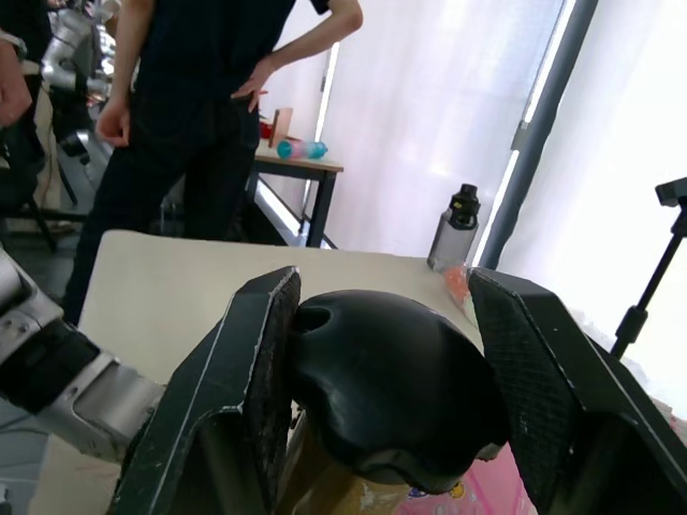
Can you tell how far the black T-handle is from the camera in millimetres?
It's 70 millimeters away.
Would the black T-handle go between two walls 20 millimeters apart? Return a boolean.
False
